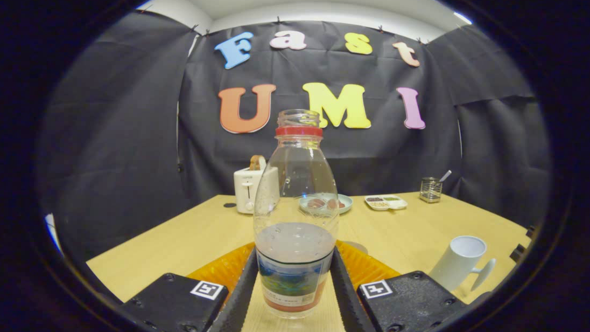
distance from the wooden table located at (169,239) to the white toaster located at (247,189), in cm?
30.4 cm
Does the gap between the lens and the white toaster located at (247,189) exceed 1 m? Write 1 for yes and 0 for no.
0
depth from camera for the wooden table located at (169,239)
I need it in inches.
13.2 in
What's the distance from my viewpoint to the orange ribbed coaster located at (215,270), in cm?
8.5 cm
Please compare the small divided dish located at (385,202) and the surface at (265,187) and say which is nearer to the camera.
The surface at (265,187)
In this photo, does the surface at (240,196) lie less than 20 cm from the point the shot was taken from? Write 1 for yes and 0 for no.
0
